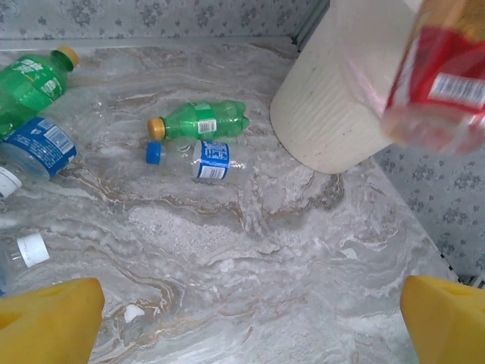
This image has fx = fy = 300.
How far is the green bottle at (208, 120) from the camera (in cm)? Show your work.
Actual span: about 16.1 cm
Edges: (147, 124), (247, 118)
Span in pixels = sqrt((247 - 147)^2 + (124 - 118)^2) = 100 px
Depth = focal length * actual span / span in pixels = 300 * 16.1 / 100 = 48.3 cm
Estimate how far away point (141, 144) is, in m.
0.45
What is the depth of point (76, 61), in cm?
42.3
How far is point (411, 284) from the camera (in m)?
0.09
